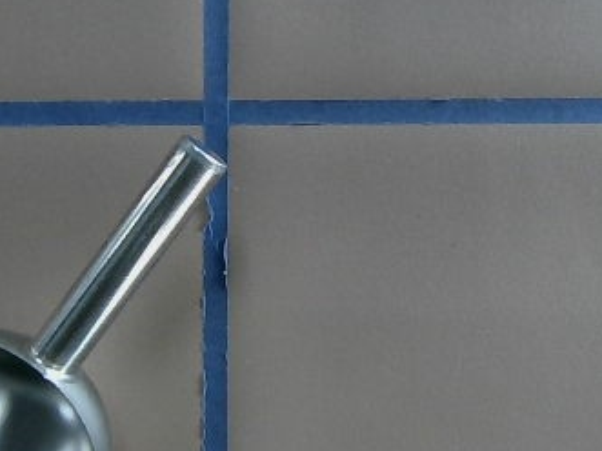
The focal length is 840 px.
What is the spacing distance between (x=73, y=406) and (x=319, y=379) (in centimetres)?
9.6

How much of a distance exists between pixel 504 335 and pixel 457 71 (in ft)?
0.354

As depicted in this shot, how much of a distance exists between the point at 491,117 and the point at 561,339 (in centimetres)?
9.4

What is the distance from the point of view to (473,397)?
334mm

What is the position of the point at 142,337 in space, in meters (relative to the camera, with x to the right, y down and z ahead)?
(-0.064, 0.046, 0.343)

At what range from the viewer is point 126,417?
0.342 metres

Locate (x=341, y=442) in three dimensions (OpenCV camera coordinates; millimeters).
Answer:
(16, 88, 336)

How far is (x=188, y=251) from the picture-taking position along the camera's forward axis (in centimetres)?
34.3

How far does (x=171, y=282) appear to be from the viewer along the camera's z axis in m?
0.343

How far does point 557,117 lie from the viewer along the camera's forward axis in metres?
0.337

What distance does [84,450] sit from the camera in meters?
0.307

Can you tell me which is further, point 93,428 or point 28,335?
point 28,335

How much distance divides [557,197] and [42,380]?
0.686 ft

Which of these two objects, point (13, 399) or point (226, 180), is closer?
point (13, 399)

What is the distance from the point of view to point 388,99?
1.119 ft

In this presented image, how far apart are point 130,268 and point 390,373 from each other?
0.373ft

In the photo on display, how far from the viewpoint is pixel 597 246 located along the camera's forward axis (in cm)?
33.4

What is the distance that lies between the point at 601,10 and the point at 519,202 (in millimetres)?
83

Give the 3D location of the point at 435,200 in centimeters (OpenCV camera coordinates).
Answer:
(5.4, -1.0, 33.8)

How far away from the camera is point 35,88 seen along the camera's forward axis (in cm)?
35.0

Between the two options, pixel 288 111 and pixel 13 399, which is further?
pixel 288 111
